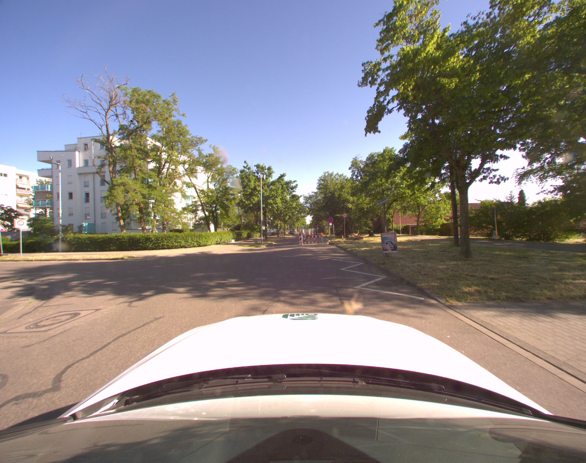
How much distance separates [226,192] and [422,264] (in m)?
33.3

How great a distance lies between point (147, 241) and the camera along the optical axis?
20.7 meters

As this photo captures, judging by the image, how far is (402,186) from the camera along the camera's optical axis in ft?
74.3

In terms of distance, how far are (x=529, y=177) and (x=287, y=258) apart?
2504cm

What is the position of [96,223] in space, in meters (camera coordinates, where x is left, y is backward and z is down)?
(34.59, -37.80, -1.10)

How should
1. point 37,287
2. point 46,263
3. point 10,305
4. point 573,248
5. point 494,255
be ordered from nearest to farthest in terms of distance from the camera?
point 10,305, point 37,287, point 494,255, point 573,248, point 46,263

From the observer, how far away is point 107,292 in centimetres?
634

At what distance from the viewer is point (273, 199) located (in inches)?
1346

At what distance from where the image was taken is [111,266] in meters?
11.6

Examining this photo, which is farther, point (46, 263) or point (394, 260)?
point (46, 263)

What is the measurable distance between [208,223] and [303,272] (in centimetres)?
3365

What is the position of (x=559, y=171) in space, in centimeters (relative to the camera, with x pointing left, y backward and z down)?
(-2424, -2023, -535)

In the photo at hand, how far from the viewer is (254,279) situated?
718 cm

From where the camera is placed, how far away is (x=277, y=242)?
104ft

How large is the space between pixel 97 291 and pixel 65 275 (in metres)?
5.17

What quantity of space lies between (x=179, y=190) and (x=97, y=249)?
9.55 m

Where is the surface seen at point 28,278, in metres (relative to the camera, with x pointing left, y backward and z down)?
(11.34, -9.25, 2.02)

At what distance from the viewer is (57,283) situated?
792 cm

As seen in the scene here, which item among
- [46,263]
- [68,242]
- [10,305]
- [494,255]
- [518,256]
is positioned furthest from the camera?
[68,242]

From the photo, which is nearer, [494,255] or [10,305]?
[10,305]

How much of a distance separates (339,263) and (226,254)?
9538 mm

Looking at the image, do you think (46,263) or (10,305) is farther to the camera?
(46,263)

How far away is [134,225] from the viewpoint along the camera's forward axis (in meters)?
36.3
